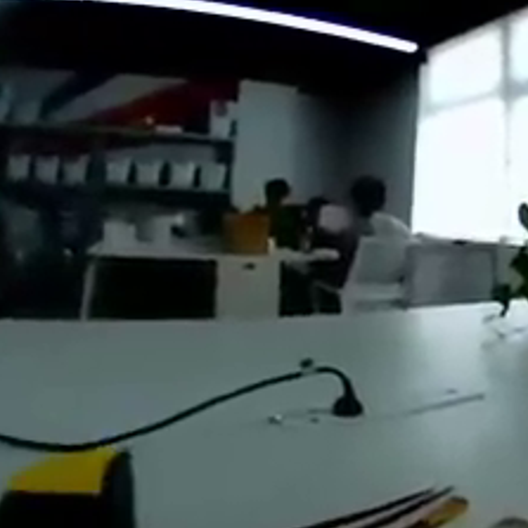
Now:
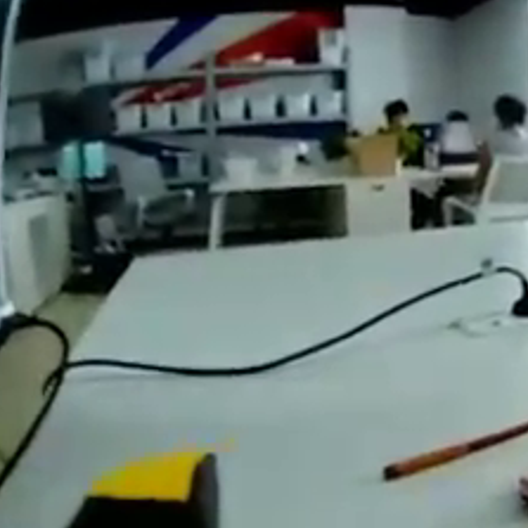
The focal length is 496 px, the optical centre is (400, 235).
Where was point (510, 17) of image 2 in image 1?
[398, 105]
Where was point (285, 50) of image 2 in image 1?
[176, 117]
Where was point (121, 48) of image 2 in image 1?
[20, 93]
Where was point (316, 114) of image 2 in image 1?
[198, 185]
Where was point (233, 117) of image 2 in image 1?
[118, 179]
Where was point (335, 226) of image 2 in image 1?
[202, 300]
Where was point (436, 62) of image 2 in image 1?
[322, 144]
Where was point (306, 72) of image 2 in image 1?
[194, 141]
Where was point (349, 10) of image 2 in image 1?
[244, 84]
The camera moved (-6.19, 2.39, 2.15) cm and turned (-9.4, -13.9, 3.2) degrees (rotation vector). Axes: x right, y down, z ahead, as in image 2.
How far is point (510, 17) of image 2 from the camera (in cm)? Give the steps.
Match in image 1: (398, 105)
Lens distortion: too large to triangulate
Depth by eye ≈ 456.3 cm
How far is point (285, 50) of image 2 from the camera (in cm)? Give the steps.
Match in image 1: (176, 117)
Lens distortion: too large to triangulate
Depth by eye ≈ 497.9 cm
